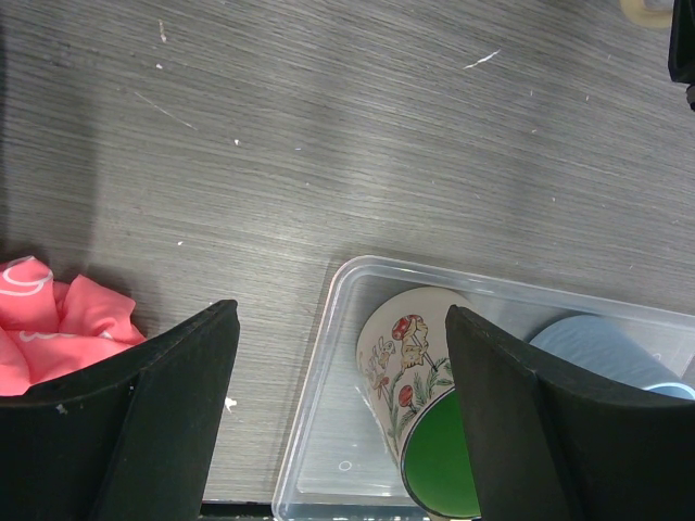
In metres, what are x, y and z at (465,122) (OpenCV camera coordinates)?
(0.076, -0.091, 0.275)

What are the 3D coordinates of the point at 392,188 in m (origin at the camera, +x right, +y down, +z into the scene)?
(0.029, -0.049, 0.282)

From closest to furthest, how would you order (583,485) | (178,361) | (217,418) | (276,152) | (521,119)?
(583,485) → (178,361) → (217,418) → (276,152) → (521,119)

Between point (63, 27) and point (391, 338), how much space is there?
248mm

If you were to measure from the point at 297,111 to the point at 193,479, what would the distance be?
8.10 inches

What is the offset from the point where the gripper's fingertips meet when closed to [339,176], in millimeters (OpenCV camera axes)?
(-4, -72, 122)

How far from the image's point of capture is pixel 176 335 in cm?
10.8

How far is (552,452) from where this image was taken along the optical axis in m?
0.07

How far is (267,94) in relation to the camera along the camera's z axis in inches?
9.71

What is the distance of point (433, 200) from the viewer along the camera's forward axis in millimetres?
291

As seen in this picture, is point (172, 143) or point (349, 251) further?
point (349, 251)

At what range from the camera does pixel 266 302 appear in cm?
29.3

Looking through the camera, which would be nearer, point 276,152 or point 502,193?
point 276,152

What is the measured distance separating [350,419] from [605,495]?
29.8 cm

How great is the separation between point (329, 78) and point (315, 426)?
0.26 meters

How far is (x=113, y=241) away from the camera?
25.9cm

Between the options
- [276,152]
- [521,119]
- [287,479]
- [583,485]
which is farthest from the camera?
[287,479]

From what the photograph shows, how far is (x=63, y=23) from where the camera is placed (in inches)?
8.48

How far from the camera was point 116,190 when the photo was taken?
9.80 inches

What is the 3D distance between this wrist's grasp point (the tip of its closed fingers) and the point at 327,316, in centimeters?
15.7

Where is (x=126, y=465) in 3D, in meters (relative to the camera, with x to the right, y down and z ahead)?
(-0.039, 0.036, 0.074)

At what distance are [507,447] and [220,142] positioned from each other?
0.22 metres

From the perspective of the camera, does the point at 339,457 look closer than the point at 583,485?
No

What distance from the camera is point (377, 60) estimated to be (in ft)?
0.82

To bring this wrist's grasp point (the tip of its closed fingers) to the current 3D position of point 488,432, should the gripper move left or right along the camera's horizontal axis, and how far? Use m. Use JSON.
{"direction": "right", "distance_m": 0.037}

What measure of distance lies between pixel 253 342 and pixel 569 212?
0.25 m

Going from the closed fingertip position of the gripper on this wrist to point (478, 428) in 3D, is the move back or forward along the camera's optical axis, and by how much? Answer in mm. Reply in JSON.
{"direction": "back", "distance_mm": 35}
